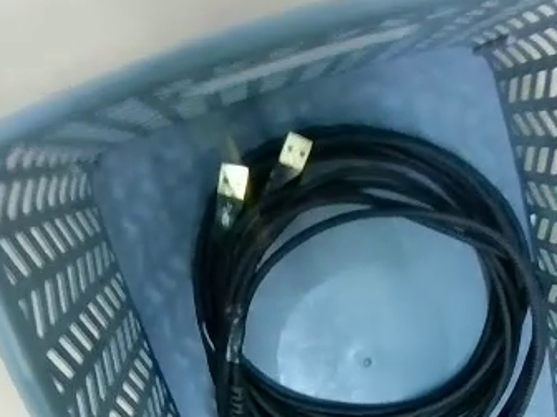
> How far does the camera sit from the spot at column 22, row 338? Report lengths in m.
Around 0.158 m.
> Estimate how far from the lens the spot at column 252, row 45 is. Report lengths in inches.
Around 6.0 in.
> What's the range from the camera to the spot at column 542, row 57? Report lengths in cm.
Around 23.0 cm.
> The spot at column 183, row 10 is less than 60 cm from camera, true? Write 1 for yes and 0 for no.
1
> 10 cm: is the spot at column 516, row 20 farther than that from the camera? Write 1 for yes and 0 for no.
1
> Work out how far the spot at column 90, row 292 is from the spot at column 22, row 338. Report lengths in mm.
Around 68 mm.
